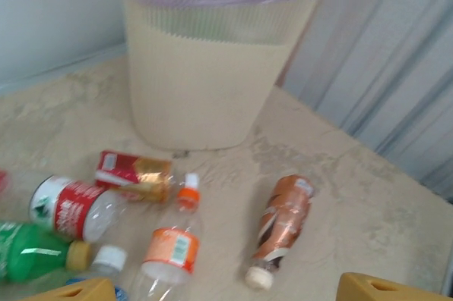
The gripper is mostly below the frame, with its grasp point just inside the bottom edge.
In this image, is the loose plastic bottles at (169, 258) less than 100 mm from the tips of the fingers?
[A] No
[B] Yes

A

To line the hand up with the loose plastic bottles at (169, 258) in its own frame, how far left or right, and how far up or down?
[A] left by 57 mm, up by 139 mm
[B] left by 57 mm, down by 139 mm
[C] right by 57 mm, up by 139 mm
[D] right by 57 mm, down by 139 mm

B

